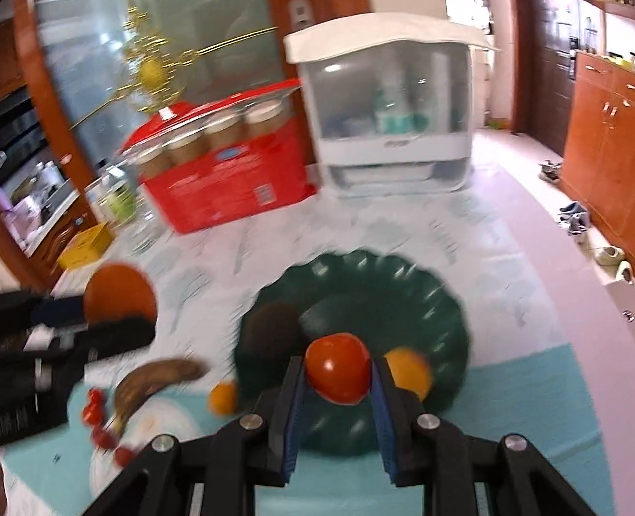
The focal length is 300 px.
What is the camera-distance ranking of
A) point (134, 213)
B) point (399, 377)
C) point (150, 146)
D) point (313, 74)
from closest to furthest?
1. point (399, 377)
2. point (313, 74)
3. point (150, 146)
4. point (134, 213)

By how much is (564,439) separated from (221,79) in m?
0.808

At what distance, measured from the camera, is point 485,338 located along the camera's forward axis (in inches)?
10.37

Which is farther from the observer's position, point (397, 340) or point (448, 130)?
point (448, 130)

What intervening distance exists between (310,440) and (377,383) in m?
0.161

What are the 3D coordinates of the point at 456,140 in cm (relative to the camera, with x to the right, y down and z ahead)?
(20.3, -18.2, 38.2)

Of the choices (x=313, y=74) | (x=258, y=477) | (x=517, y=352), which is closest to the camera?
(x=258, y=477)

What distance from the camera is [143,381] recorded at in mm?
280

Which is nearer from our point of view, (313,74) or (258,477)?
(258,477)

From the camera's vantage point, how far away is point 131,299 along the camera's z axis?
0.471 ft

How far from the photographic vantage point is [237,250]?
0.461 metres

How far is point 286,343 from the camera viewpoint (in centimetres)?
26.0

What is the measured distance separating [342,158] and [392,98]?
0.122m

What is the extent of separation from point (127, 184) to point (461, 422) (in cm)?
77.7

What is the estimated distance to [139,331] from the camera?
0.117 meters

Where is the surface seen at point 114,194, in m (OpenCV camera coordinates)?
(-0.481, -0.161, 0.567)

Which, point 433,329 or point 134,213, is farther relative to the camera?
point 134,213

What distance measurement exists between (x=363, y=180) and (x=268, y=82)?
322mm

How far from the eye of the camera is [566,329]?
238mm

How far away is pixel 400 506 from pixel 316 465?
0.083 metres

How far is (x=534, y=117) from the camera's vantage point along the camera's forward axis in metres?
2.089

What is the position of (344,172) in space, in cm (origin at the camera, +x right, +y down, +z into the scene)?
(4.3, -14.4, 47.9)

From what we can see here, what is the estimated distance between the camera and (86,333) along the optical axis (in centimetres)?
9.3
